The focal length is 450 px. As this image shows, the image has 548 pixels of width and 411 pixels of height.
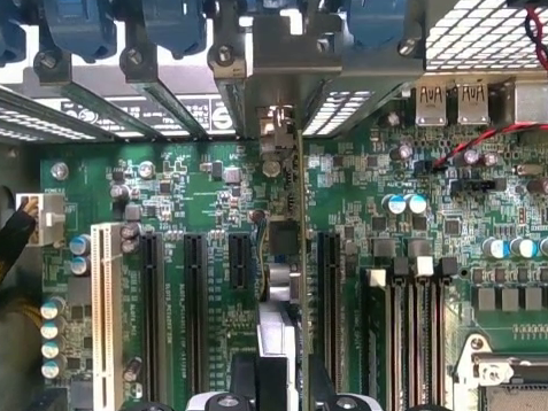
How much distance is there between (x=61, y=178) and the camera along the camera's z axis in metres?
0.209

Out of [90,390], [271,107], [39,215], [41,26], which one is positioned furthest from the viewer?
[90,390]

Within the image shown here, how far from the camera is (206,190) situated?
0.696 ft

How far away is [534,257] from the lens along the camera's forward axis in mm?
216

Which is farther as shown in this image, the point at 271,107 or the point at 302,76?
the point at 271,107

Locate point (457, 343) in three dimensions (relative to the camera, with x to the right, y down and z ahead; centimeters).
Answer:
(8.5, 6.4, 21.7)

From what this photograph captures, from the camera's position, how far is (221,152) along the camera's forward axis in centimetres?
21.2

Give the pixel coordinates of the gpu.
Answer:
(300,257)

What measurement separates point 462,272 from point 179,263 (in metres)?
0.132

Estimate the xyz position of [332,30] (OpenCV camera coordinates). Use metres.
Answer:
(0.013, -0.039, 0.100)

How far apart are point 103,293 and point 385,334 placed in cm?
12.6

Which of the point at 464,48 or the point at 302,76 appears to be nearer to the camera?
the point at 302,76

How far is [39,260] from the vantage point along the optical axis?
208 mm

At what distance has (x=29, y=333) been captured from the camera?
0.690ft

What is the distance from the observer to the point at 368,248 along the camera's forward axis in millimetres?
215

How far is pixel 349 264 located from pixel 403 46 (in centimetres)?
12.8

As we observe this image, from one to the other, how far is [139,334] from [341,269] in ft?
0.329

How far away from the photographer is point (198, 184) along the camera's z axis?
21.2 centimetres
